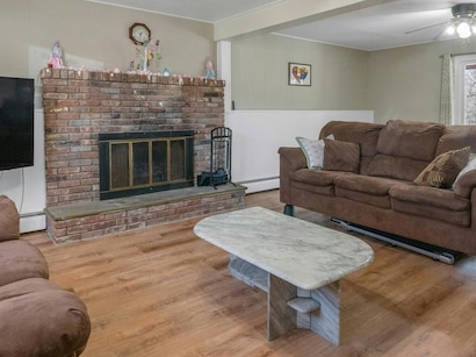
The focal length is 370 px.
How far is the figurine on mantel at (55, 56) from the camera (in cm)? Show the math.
Endpoints: (57, 40), (57, 68)
Actual span ≈ 27.7 cm
Apparent span = 68 − 40 = 28 px
Depth = focal length × actual span / apparent span = 370 × 27.7 / 28 = 366.0 cm
